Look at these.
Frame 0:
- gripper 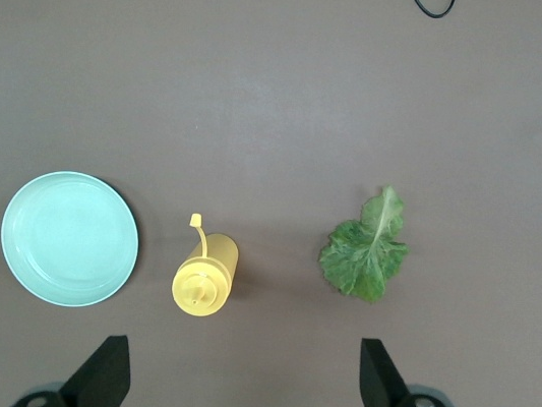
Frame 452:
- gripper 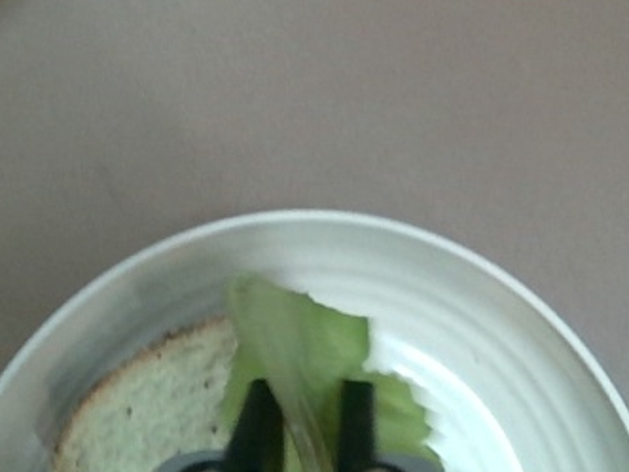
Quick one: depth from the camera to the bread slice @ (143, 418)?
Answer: 8.6 inches
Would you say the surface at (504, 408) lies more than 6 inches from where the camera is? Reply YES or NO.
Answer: YES
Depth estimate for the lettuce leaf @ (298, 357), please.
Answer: 6.8 inches
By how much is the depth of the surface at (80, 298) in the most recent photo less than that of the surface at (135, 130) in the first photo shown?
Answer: 14.0 inches
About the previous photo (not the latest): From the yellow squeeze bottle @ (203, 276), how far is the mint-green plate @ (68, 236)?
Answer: 11.2 inches
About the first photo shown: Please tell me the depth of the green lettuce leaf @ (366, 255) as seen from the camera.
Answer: 22.4 inches
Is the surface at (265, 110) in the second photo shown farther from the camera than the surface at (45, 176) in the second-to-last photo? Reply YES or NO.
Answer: NO
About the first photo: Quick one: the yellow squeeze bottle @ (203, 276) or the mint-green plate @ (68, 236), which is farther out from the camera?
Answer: The mint-green plate
